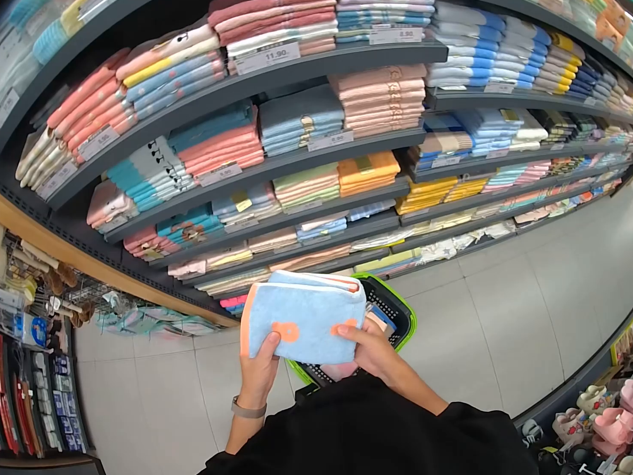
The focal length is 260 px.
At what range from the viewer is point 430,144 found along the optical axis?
2.084 ft

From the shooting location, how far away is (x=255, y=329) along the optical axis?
1.178 feet

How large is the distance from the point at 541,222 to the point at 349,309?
1892 millimetres

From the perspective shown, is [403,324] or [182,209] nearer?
[182,209]

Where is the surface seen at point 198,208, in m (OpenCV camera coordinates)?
(-0.317, -0.080, 0.651)

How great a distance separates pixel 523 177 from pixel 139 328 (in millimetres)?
1913

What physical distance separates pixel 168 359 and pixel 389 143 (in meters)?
1.77

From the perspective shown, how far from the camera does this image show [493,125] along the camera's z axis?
0.56 m

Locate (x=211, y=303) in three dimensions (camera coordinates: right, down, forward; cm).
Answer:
(-53.5, 32.4, 121.8)

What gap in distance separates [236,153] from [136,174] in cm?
23.6

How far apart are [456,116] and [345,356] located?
0.76 m

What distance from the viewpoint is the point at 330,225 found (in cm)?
86.3

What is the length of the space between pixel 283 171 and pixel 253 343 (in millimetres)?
420

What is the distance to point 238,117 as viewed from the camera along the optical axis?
0.45m

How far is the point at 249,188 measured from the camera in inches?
25.58

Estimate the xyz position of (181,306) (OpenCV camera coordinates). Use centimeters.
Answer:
(-57.9, 28.4, 98.3)

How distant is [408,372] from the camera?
0.35 m

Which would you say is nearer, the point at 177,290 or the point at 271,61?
the point at 271,61

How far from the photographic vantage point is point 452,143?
2.107 feet

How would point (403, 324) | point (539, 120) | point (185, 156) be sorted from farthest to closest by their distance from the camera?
point (403, 324) > point (539, 120) > point (185, 156)

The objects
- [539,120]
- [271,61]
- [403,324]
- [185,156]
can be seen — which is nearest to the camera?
[271,61]

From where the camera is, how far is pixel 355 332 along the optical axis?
362 millimetres

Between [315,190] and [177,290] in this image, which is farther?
[177,290]
